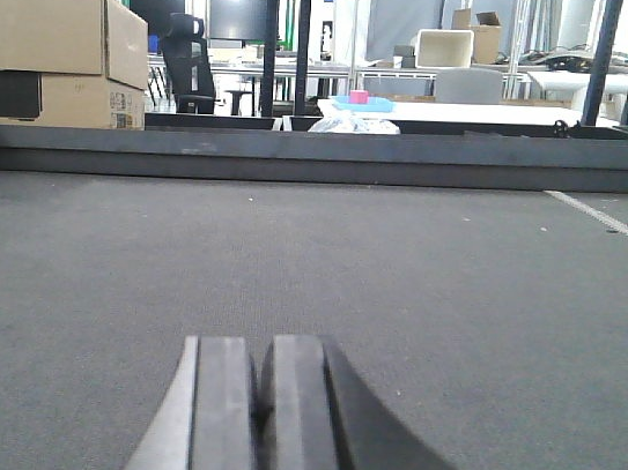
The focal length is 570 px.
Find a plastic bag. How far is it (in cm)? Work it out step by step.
Pixel: (344, 122)
Edges: (318, 121), (394, 123)
Span in the image = sqrt((394 - 318)**2 + (123 - 121)**2) = 76 px
Physical span ~ 21.6 cm
Distance from the camera = focal length * physical span / span in the image = 570 * 21.6 / 76 = 162.0 cm
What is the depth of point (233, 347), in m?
0.11
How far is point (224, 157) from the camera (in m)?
0.94
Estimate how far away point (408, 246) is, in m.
0.67
